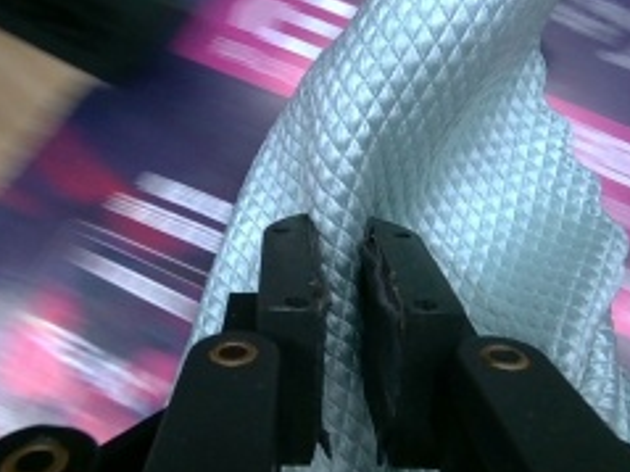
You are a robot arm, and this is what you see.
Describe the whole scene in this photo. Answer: A black two-fingered gripper is holding a shiny, pale blue-green cloth with a diamond pattern. Behind it is a blurred surface in dark purple, pink and white, with a tan area and a dark object toward the upper left.
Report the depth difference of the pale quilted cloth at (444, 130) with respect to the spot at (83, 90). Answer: -4.2 cm
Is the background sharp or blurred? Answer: Blurred
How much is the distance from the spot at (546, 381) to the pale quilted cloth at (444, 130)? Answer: 4.6 cm
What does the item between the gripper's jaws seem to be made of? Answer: It seems to be made of a shiny, textured fabric.
